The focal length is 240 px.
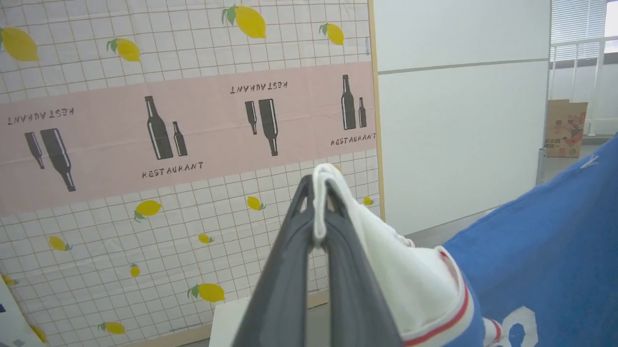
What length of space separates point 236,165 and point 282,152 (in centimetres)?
14.9

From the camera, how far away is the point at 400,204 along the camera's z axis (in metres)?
1.134

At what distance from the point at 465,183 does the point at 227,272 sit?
121.4 cm

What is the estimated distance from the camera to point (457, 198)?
1.235m

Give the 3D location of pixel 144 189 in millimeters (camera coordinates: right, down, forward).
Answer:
(-486, 71, 684)

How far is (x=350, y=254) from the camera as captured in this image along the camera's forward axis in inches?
2.62

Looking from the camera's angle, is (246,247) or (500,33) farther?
(500,33)

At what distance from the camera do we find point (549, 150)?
2220 millimetres

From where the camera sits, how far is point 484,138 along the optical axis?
3.930 ft

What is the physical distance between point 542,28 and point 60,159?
2.107 metres

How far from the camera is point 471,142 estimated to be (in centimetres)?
117.8

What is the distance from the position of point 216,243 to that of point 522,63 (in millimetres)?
1673

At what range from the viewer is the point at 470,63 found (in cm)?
107.0

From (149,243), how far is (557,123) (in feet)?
10.616

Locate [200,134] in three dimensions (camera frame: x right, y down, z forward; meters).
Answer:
(-0.321, -0.094, 0.693)

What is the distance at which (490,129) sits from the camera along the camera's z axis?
1.197 meters

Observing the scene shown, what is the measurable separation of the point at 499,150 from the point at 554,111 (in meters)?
1.566

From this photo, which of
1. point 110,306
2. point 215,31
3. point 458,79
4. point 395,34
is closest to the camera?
point 215,31

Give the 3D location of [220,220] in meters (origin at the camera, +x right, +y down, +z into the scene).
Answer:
(-0.287, 0.178, 0.766)

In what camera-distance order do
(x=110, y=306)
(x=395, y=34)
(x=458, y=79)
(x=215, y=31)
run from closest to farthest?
(x=215, y=31)
(x=110, y=306)
(x=395, y=34)
(x=458, y=79)

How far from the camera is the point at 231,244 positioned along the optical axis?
796 millimetres

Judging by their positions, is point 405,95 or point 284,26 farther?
point 405,95

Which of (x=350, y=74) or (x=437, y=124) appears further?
(x=437, y=124)
